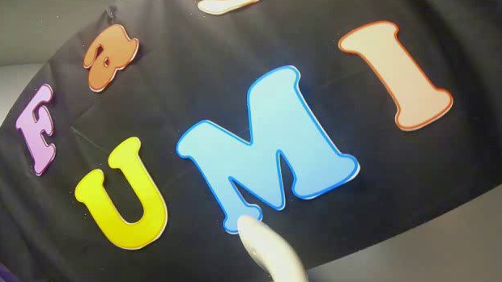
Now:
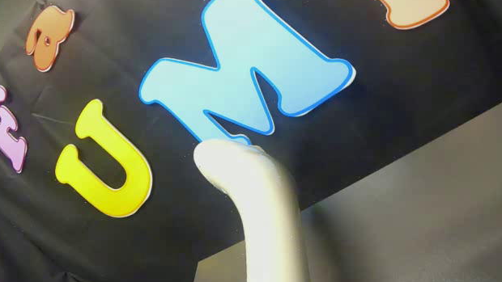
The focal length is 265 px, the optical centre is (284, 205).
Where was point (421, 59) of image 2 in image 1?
[417, 158]
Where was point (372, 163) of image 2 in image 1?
[360, 243]
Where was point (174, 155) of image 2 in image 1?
[192, 208]
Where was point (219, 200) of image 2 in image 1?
[218, 255]
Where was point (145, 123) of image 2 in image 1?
[174, 173]
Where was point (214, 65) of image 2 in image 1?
[248, 140]
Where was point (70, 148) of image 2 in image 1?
[97, 172]
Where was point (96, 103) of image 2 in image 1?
[135, 141]
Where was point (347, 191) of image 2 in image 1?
[335, 260]
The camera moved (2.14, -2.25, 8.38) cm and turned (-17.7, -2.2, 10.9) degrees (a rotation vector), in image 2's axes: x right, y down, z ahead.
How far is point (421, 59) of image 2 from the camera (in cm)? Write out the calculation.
Same point in image 1: (417, 158)
Lens distortion: too large to triangulate
Estimated depth: about 36.8 cm
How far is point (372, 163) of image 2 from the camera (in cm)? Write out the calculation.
Same point in image 1: (360, 243)
Lens distortion: too large to triangulate
Estimated depth: about 50.5 cm
